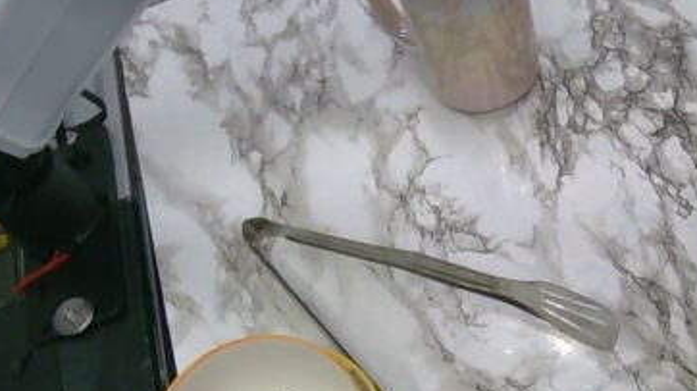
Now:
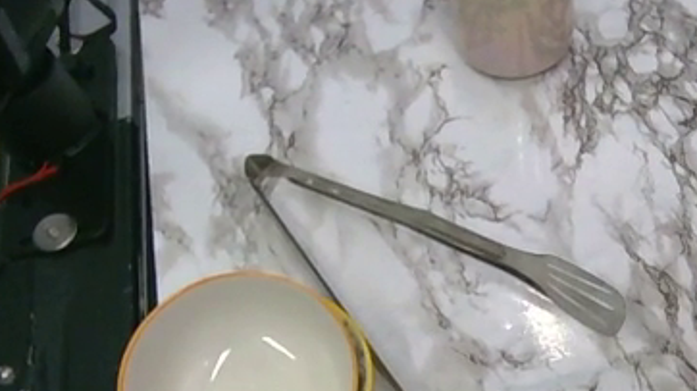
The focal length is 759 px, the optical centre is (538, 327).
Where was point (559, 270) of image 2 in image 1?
[550, 294]
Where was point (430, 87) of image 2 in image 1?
[409, 131]
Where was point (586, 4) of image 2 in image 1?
[548, 30]
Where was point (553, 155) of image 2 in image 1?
[534, 181]
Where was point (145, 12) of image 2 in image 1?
[132, 94]
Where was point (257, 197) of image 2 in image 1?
[257, 259]
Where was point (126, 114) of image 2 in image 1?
[126, 194]
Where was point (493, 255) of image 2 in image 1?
[487, 286]
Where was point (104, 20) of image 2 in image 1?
[95, 109]
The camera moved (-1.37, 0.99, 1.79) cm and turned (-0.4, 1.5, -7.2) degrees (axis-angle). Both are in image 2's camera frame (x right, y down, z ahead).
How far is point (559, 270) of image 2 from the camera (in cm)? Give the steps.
Match in image 1: (550, 294)
Lens distortion: small
Corrected for the turn = (550, 294) rotated by (0.4, -1.5, 7.2) degrees = (535, 289)
Disparity in x = 535 - 559 = -24 px
Pixels from centre = 535 - 538 = -3 px
Depth = (focal length × move right - pixels from centre × move ahead) / disparity = (759 × (-1.37) - (-3) × 1.79) / (-24) = (-1039.83 - (-5.37)) / (-24) = -1034.46 / (-24) = 43.1 cm
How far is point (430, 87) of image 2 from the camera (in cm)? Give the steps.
Match in image 1: (409, 131)
Lens distortion: small
Corrected for the turn = (409, 131) rotated by (0.4, -1.5, 7.2) degrees = (414, 108)
Disparity in y = 108 - 87 = 21 px
Pixels from centre = 108 - 327 = -219 px
Depth = (focal length × move down - pixels from centre × move ahead) / disparity = (759 × 0.99 - (-219) × 1.79) / 21 = (751.41 - (-392.01)) / 21 = 1143.42 / 21 = 54.4 cm
